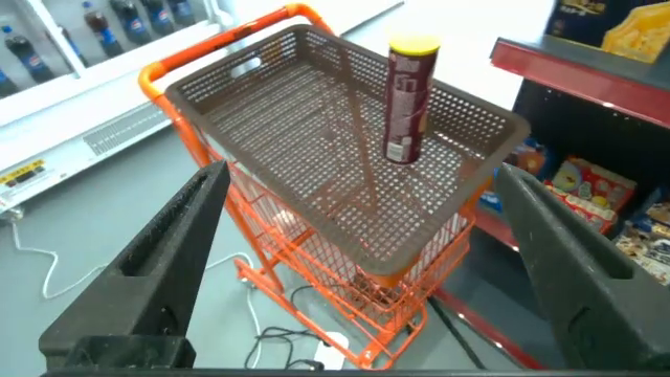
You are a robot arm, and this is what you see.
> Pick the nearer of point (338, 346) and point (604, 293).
point (604, 293)
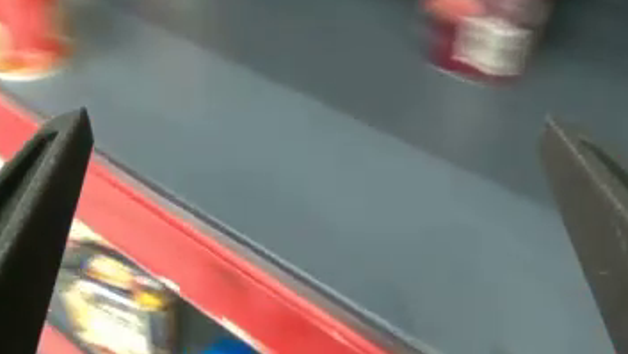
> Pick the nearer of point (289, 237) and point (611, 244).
point (611, 244)
